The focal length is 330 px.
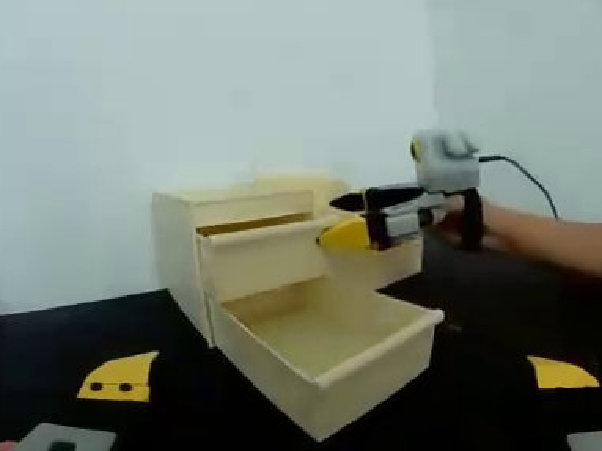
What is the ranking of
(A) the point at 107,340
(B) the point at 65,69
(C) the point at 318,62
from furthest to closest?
1. (C) the point at 318,62
2. (B) the point at 65,69
3. (A) the point at 107,340

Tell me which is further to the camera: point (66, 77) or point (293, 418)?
point (66, 77)

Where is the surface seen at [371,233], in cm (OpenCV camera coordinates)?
(6.6, 0.8, 30.8)

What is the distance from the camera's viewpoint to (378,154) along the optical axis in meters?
0.712

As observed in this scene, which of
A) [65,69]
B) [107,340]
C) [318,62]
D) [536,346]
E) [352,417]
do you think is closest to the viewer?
[352,417]

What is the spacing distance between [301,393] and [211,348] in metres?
0.153

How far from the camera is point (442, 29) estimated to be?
29.25 inches

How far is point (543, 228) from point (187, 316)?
1.390 ft

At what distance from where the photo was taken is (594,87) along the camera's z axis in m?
0.473

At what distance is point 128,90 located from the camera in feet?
1.328

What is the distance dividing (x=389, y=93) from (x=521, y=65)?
35.0cm

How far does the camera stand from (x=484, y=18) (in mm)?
644

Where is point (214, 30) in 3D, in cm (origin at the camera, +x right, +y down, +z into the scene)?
(-14.7, -31.0, 46.0)

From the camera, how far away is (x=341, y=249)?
0.335 m

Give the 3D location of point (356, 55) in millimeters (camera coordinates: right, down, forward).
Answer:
(110, -358, 632)

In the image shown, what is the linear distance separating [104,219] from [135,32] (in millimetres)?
276

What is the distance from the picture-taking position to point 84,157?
1.266ft

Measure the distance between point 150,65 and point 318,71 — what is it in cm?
31.4

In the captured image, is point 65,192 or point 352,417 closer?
point 352,417

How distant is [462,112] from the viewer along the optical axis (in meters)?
0.756

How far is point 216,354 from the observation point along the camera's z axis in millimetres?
301

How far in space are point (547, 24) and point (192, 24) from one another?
0.780m

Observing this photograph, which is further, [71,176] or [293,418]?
[71,176]
